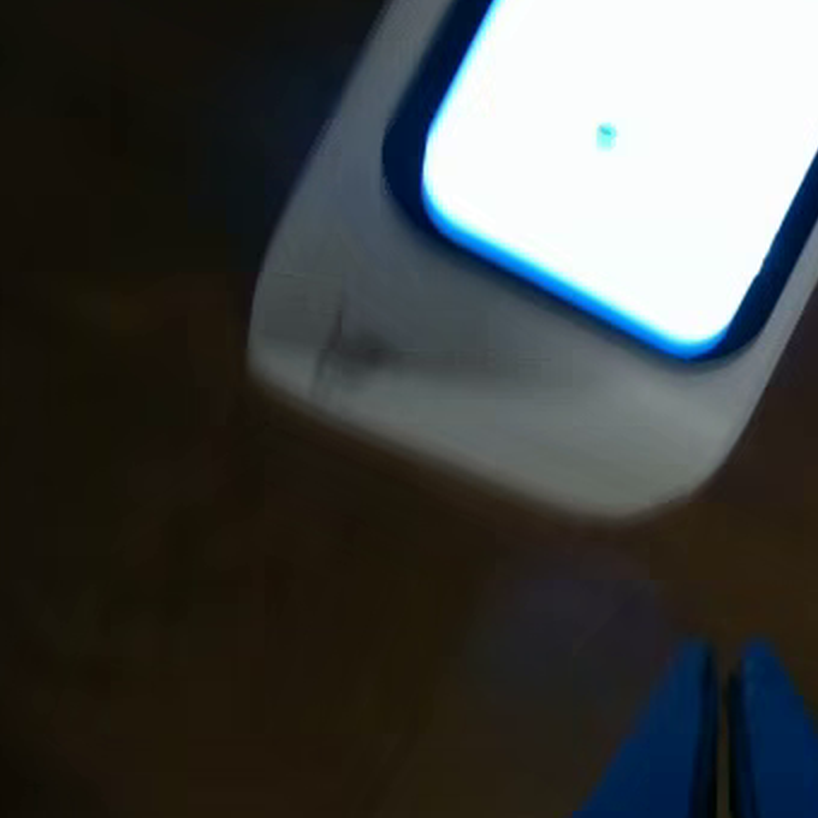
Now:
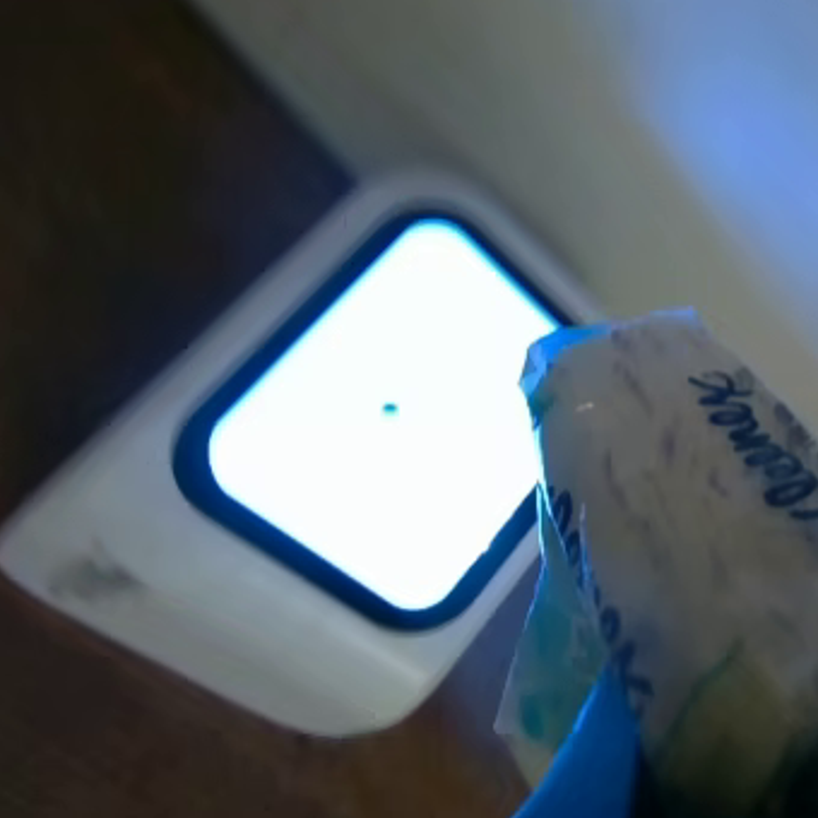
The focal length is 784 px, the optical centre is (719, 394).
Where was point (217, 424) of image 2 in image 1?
[424, 137]
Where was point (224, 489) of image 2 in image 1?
[455, 217]
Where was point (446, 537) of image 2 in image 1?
[720, 253]
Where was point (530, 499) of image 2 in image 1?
[805, 184]
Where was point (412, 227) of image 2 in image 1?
out of view
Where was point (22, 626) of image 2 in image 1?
[299, 435]
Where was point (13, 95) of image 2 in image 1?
out of view
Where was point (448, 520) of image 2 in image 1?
[719, 231]
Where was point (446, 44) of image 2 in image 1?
out of view
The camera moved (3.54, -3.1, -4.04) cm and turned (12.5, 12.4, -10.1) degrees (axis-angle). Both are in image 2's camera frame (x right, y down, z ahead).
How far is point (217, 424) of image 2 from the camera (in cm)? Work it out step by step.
Same point in image 1: (424, 137)
Lens distortion: small
With the camera's turn undone = (424, 137) rotated by (-12.5, -12.4, 10.1) degrees = (273, 235)
Shift in y = 235 − 424 = -189 px
Pixels from centre = 235 − 394 = -159 px
Depth = (focal length × move down − pixels from centre × move ahead) ÷ shift = (784 × (-3.1) − (-159) × (-4.04)) ÷ (-189) = (-2430.4 − 642.36) ÷ (-189) = -3072.76 ÷ (-189) = 16.3 cm
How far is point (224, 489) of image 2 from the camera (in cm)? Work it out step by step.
Same point in image 1: (455, 217)
Lens distortion: small
With the camera's turn undone = (455, 217) rotated by (-12.5, -12.4, 10.1) degrees = (285, 320)
Shift in y = 320 − 489 = -169 px
Pixels from centre = 320 − 394 = -74 px
Depth = (focal length × move down − pixels from centre × move ahead) ÷ shift = (784 × (-3.1) − (-74) × (-4.04)) ÷ (-169) = (-2430.4 − 298.96) ÷ (-169) = -2729.36 ÷ (-169) = 16.2 cm
